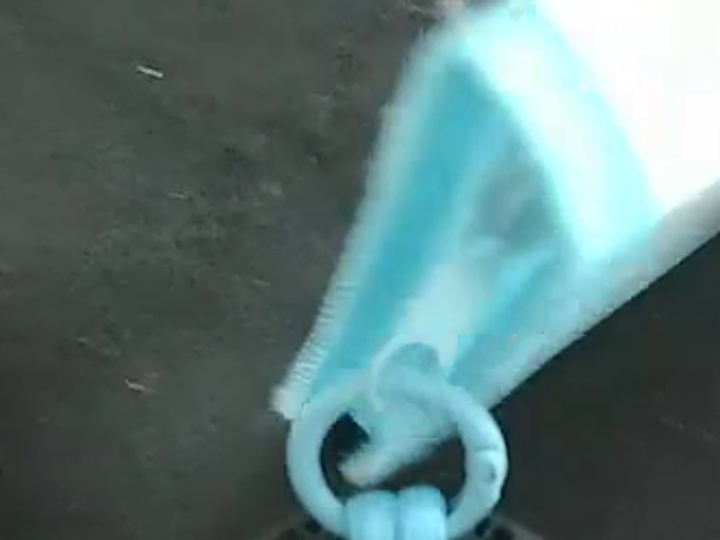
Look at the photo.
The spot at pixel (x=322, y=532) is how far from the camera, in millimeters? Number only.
120
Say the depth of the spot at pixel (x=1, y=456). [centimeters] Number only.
18.5
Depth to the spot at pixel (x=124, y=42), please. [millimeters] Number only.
220
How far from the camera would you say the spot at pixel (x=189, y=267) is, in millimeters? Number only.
205
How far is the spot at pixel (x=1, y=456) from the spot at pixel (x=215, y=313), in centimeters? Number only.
4.7
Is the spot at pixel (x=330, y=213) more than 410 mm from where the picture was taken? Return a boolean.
false
